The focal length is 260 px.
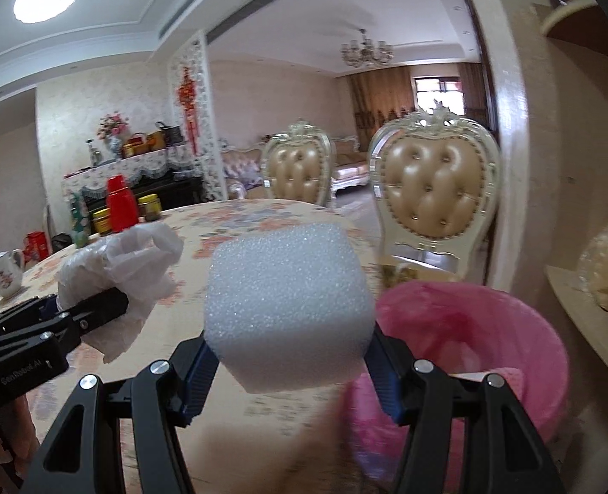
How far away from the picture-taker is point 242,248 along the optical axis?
112mm

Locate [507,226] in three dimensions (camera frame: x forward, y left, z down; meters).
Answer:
(0.595, -0.597, -0.062)

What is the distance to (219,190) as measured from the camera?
267.3cm

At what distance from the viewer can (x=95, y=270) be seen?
0.116 m

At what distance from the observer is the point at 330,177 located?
4.334 ft

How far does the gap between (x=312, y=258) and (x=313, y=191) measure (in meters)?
1.305

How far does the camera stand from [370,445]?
168mm

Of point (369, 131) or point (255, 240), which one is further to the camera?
point (369, 131)

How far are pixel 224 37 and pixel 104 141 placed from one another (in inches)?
77.51

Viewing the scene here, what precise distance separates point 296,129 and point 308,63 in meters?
3.807

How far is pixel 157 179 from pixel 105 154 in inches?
29.55

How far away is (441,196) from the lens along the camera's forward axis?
83.2 cm

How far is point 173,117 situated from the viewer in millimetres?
2716

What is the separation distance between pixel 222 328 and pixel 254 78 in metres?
4.545

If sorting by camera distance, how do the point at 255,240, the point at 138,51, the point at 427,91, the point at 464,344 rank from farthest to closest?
the point at 427,91
the point at 138,51
the point at 464,344
the point at 255,240

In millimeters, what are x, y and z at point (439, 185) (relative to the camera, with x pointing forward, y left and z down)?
(829, -484, -220)

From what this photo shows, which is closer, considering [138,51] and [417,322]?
[417,322]

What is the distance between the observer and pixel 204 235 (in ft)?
2.244

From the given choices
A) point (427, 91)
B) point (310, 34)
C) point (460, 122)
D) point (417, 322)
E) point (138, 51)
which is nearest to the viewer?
point (417, 322)

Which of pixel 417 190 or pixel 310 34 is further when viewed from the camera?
pixel 310 34

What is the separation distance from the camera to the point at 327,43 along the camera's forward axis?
10.779 feet

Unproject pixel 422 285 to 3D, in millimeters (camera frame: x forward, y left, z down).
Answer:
(297, -146, 47)

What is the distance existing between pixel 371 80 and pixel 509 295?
5.872 m
